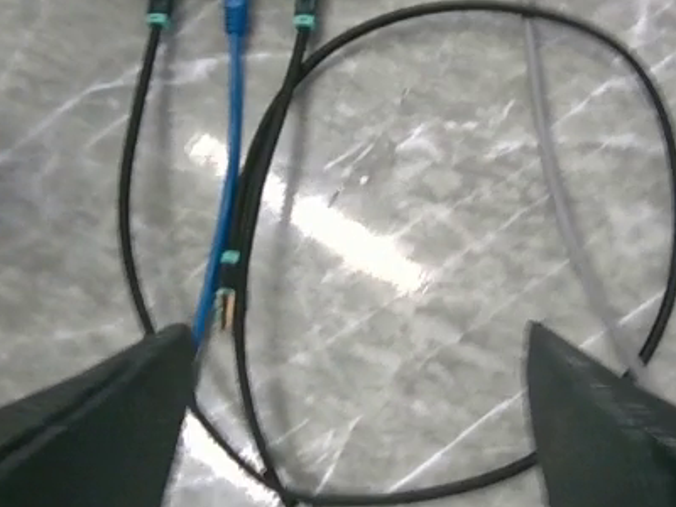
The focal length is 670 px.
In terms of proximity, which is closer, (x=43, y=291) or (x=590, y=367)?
(x=590, y=367)

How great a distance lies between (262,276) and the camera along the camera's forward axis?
1.185 feet

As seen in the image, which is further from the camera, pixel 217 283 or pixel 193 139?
pixel 193 139

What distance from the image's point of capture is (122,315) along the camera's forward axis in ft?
1.21

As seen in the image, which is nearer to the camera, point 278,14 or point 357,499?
point 357,499

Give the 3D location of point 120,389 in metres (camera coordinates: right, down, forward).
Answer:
(-0.035, 0.022, 0.110)

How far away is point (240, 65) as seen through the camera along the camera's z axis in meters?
0.39

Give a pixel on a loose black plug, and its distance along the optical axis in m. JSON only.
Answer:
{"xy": [227, 301], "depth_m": 0.351}

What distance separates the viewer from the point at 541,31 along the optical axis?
1.213 ft

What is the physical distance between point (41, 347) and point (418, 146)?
0.23 metres

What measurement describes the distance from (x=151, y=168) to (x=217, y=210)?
4.8cm

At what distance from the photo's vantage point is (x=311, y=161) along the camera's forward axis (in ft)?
1.22

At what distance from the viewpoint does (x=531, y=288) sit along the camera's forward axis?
0.34 meters

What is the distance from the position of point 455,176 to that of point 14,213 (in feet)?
0.83

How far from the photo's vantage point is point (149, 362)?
0.12m

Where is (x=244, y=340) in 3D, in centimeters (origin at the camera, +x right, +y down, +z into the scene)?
(-4.5, 4.2, 32.6)

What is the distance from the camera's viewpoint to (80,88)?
1.332 feet

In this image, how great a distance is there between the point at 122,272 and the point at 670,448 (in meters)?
0.34
